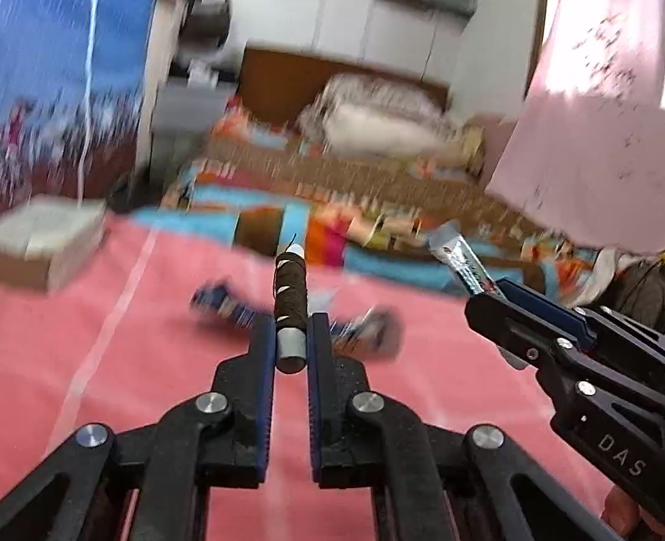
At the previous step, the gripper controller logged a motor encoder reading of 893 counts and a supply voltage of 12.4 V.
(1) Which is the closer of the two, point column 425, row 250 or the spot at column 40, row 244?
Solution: Looking at point column 425, row 250 and the spot at column 40, row 244, the camera sits closer to the spot at column 40, row 244.
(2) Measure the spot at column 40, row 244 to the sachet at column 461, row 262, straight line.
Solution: The straight-line distance between the spot at column 40, row 244 and the sachet at column 461, row 262 is 29.0 cm.
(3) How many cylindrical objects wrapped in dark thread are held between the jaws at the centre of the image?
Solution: One cylindrical object
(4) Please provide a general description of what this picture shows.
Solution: The picture shows black mechanical gripper equipment holding small items above a pink cloth with white lines, with a bed covered in colourful fabric and a pillow in the blurred background.
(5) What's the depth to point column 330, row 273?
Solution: Point column 330, row 273 is at a depth of 39.4 cm.
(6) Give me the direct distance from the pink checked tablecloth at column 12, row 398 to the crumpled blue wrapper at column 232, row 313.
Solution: The direct distance between the pink checked tablecloth at column 12, row 398 and the crumpled blue wrapper at column 232, row 313 works out to 15.2 cm.
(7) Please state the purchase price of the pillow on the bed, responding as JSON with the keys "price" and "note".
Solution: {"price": null, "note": "The price of the pillow cannot be determined from the photograph."}
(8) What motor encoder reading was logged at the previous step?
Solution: 893 counts
